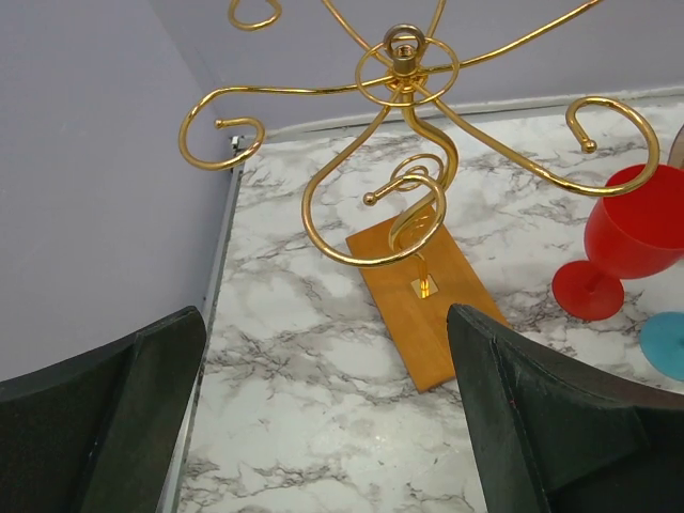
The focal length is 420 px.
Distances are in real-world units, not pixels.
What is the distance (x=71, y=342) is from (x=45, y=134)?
0.187m

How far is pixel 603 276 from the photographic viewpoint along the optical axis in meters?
0.451

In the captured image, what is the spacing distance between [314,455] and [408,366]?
0.139 meters

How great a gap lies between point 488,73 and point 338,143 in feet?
0.793

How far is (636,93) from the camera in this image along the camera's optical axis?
1.973 feet

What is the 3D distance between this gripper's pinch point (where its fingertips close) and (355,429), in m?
0.341

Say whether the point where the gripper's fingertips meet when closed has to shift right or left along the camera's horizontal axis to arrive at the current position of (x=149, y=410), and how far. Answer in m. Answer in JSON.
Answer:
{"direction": "left", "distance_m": 0.043}

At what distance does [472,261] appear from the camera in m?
0.518

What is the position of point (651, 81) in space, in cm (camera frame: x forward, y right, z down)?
(59.5, 43.9, -25.9)

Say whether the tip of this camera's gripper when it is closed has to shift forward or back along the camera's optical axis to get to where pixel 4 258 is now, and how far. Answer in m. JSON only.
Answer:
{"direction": "forward", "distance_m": 0.173}

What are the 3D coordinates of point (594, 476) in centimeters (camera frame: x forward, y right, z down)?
(6.5, 3.9, 3.4)

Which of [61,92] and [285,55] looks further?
[285,55]

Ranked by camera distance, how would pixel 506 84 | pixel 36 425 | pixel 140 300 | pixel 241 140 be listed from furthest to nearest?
pixel 241 140
pixel 506 84
pixel 140 300
pixel 36 425

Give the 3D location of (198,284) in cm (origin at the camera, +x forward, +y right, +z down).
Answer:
(59.3, -20.9, 3.2)

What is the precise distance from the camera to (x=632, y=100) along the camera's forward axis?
596 millimetres

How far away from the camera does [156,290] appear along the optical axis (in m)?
0.503

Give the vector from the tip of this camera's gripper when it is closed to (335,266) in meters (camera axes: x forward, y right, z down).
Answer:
(0.401, -0.007, -0.013)

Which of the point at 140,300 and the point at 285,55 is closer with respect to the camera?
the point at 140,300

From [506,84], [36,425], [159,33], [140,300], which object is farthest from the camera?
[506,84]

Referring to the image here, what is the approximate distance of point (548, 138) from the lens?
58.6cm

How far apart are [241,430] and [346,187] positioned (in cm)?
35.0

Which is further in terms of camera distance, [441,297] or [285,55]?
[285,55]

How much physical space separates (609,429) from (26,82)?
0.459 meters

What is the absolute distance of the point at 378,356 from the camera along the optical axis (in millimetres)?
483

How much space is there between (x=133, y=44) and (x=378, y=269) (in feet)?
1.300

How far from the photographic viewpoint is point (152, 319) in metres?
0.493

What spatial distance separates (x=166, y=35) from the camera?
1.830 ft
